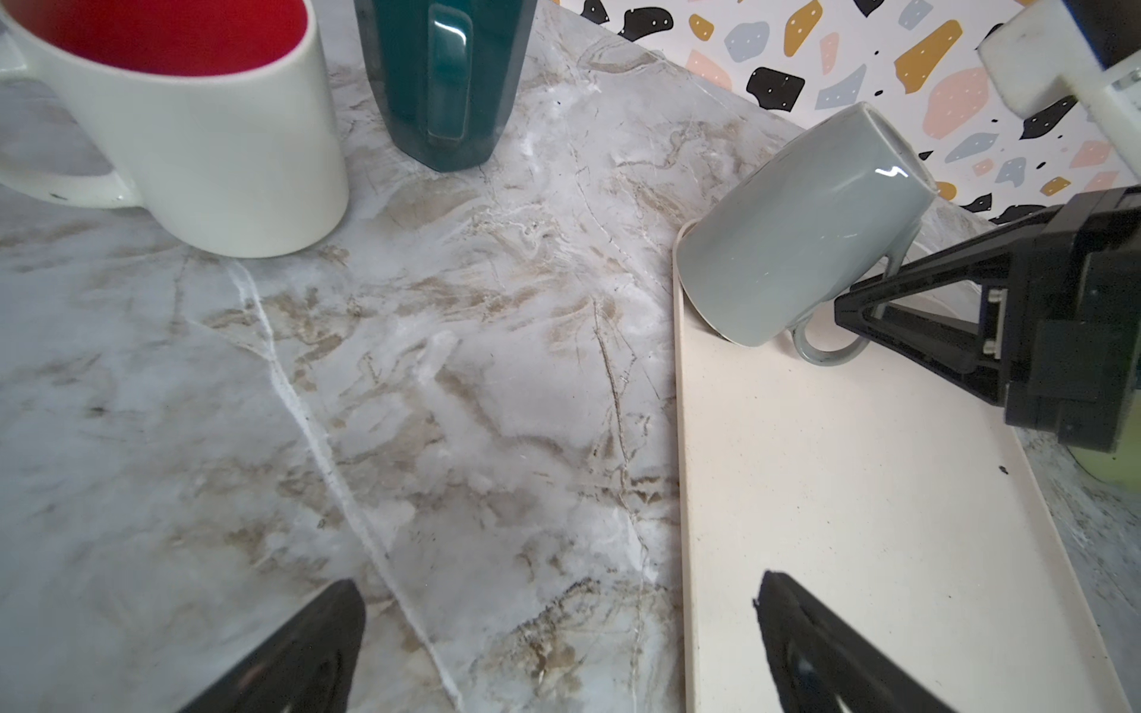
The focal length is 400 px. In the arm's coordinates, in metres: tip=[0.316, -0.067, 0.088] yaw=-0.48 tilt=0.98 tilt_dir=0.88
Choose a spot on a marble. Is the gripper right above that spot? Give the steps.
Marble: pixel (390, 407)
Where the gripper would land: (505, 595)
Offset right in the image ≈ -0.057 m
Offset up in the image ≈ 0.070 m
Image right, in the arm's axes = (cos(yaw), sin(yaw)) = (cos(-0.48), sin(-0.48)) = (0.887, -0.462)
Image up, in the arm's axes = (-sin(yaw), cos(yaw)) = (0.462, 0.887)
Move = offset right · image right + offset up · image up = -0.057 · (0.887, -0.462) + 0.070 · (0.462, 0.887) = (-0.018, 0.088) m
New position = tip + move = (0.316, -0.067) + (-0.018, 0.088) = (0.298, 0.021) m
Length of the move = √((-0.018)² + 0.088²) = 0.090 m
Lined up (within 0.02 m)? 0.090 ≥ 0.02, so no
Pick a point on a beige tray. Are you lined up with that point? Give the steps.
Beige tray: pixel (857, 479)
Where the gripper would land: (505, 595)
Offset right in the image ≈ 0.206 m
Offset up in the image ≈ 0.057 m
Image right, in the arm's axes = (cos(yaw), sin(yaw)) = (cos(-0.48), sin(-0.48)) = (0.887, -0.462)
Image up, in the arm's axes = (-sin(yaw), cos(yaw)) = (0.462, 0.887)
Move = offset right · image right + offset up · image up = 0.206 · (0.887, -0.462) + 0.057 · (0.462, 0.887) = (0.209, -0.045) m
New position = tip + move = (0.316, -0.067) + (0.209, -0.045) = (0.525, -0.112) m
Length of the move = √(0.209² + (-0.045)²) = 0.214 m
Lined up (within 0.02 m)? 0.214 ≥ 0.02, so no
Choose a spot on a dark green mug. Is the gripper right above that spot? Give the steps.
Dark green mug: pixel (446, 50)
Where the gripper would land: (505, 595)
Offset right in the image ≈ -0.049 m
Offset up in the image ≈ 0.164 m
Image right, in the arm's axes = (cos(yaw), sin(yaw)) = (cos(-0.48), sin(-0.48)) = (0.887, -0.462)
Image up, in the arm's axes = (-sin(yaw), cos(yaw)) = (0.462, 0.887)
Move = offset right · image right + offset up · image up = -0.049 · (0.887, -0.462) + 0.164 · (0.462, 0.887) = (0.032, 0.168) m
New position = tip + move = (0.316, -0.067) + (0.032, 0.168) = (0.348, 0.101) m
Length of the move = √(0.032² + 0.168²) = 0.171 m
Lined up (within 0.02 m)? 0.171 ≥ 0.02, so no
